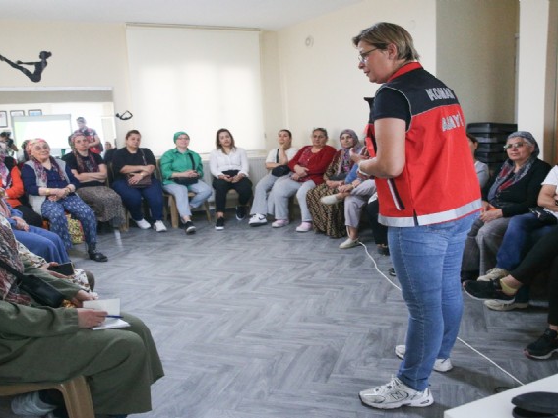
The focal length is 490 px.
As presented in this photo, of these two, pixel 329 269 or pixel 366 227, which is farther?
pixel 366 227

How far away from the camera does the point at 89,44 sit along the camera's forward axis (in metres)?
6.17

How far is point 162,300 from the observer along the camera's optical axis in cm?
337

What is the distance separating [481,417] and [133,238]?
4.82m

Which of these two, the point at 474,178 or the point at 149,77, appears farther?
the point at 149,77

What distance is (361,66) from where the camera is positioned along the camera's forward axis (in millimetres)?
1823

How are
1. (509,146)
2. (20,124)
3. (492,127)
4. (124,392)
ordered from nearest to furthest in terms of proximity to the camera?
(124,392) < (509,146) < (492,127) < (20,124)

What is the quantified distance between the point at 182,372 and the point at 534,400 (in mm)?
1652

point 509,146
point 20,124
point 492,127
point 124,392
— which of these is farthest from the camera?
point 20,124

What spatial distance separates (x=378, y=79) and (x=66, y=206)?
3880 millimetres

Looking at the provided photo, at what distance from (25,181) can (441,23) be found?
4.41 meters

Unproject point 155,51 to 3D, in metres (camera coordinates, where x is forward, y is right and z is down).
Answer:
(6.47, -1.66, -2.12)

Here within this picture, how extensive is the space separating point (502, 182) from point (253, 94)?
4.29 meters

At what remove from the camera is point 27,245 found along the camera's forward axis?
329 cm

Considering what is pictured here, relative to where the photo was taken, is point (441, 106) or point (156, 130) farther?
point (156, 130)

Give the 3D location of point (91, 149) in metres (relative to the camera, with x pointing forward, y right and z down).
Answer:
(5.93, -2.33, -0.73)

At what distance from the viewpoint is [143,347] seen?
155 centimetres

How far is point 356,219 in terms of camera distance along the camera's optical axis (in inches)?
186

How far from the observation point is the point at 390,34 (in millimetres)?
1697

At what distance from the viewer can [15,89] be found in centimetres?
579

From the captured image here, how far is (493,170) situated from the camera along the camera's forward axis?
474 cm

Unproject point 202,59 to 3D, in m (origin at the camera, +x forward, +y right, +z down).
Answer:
(6.74, -1.07, -2.09)

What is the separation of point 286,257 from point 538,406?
3357mm
